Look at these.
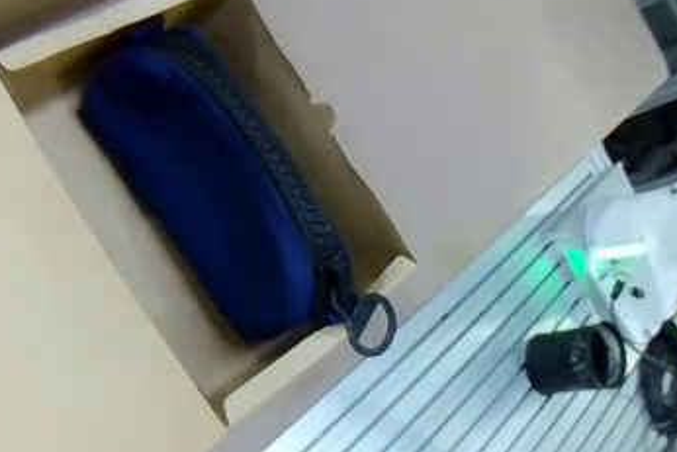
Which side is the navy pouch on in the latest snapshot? Left
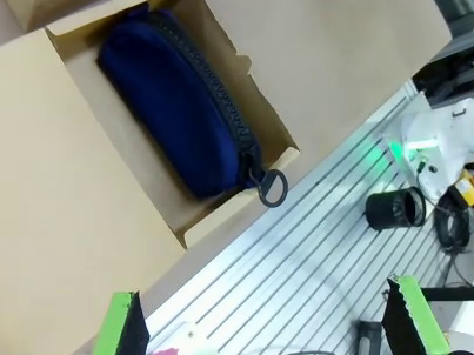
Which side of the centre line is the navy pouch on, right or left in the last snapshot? Left
